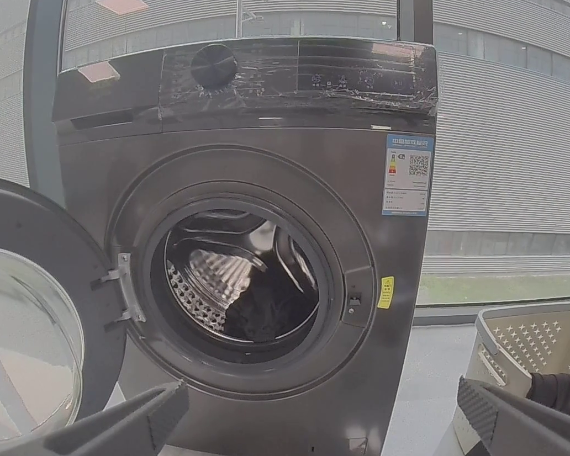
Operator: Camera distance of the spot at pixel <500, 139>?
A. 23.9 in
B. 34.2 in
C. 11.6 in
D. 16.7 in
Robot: B.
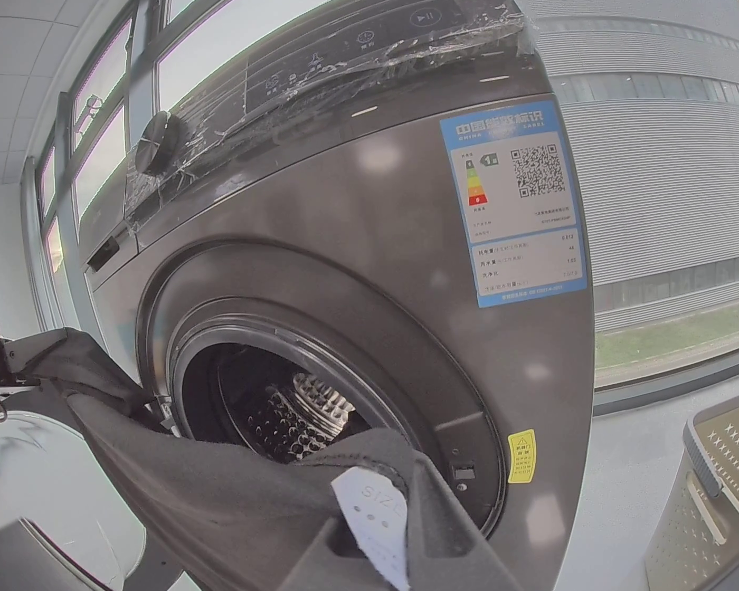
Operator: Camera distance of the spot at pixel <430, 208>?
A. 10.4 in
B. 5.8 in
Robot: B.
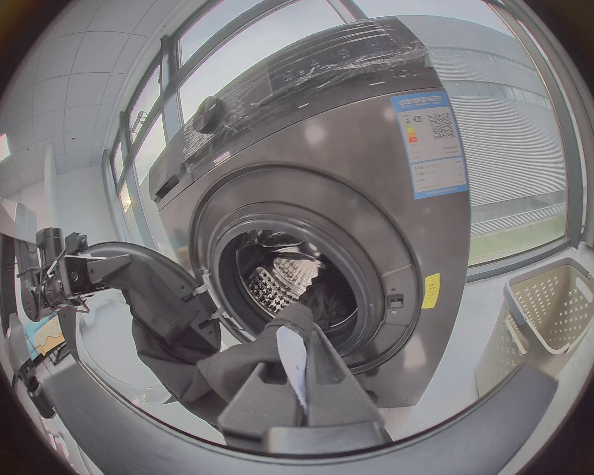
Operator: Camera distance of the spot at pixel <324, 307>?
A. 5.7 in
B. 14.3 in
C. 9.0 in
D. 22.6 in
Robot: B.
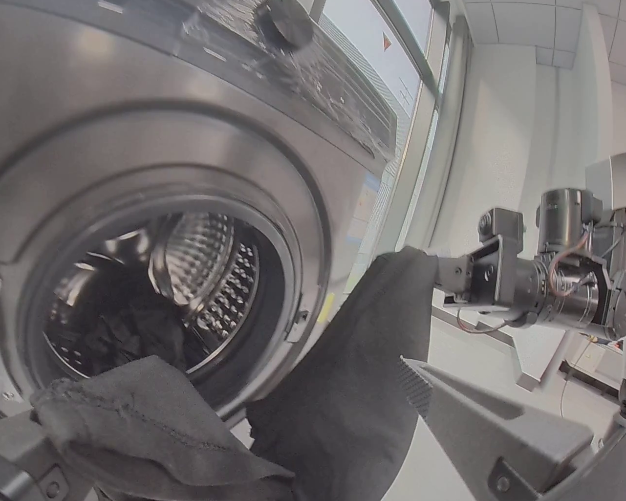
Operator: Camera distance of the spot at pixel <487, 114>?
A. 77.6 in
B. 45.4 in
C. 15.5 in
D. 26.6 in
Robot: A.
